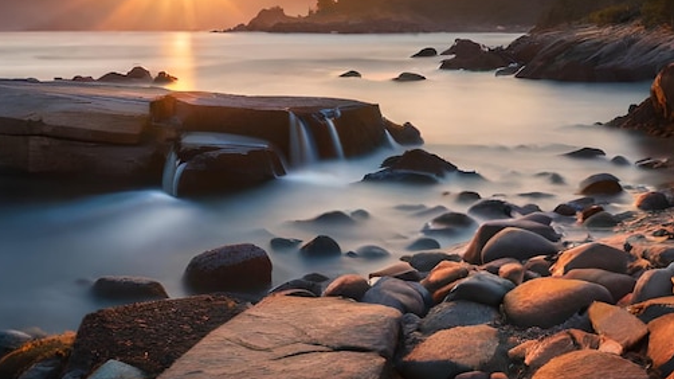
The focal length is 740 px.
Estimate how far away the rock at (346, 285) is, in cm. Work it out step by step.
Endpoints: (327, 285), (368, 290)
True span ≈ 29.2 cm
Apparent span = √((368 - 327)² + (290 - 285)²) = 41 px
Distance = focal length · true span / apparent span = 740 · 29.2 / 41 = 527.0 cm
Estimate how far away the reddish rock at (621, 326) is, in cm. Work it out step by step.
Endpoints: (588, 307), (644, 339)
True span ≈ 33.2 cm
Apparent span = √((644 - 588)² + (339 - 307)²) = 64 px
Distance = focal length · true span / apparent span = 740 · 33.2 / 64 = 383.9 cm
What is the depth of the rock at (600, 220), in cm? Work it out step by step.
Endpoints: (583, 221), (618, 220)
True span ≈ 38.0 cm
Apparent span = √((618 - 583)² + (221 - 220)²) = 35 px
Distance = focal length · true span / apparent span = 740 · 38.0 / 35 = 803.4 cm
